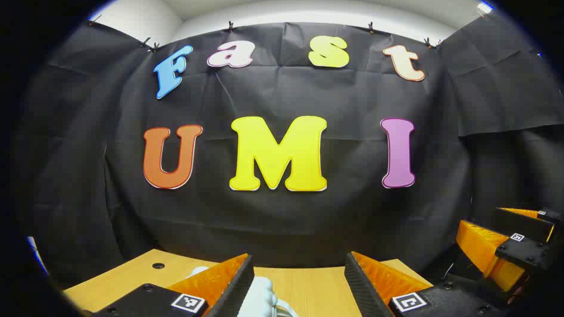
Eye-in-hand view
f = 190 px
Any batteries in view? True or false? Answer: False
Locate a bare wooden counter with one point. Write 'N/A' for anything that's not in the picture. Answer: (323, 298)
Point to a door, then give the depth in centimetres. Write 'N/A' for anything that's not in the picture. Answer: N/A
